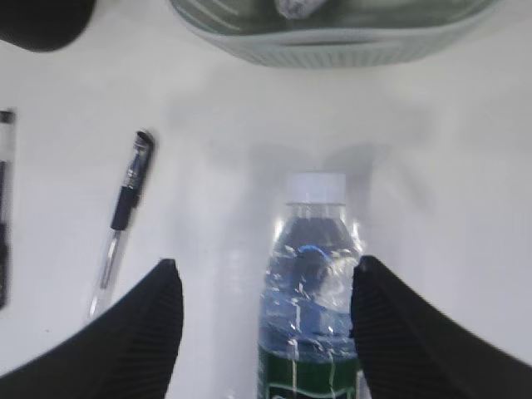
If the camera panned right, would the pen holder at (x=42, y=21)'s distance from the centre of the view grow?
=> yes
Right or left: which direction should I push the pen holder at (x=42, y=21) to widen its gap from the photo's centre line?
=> left
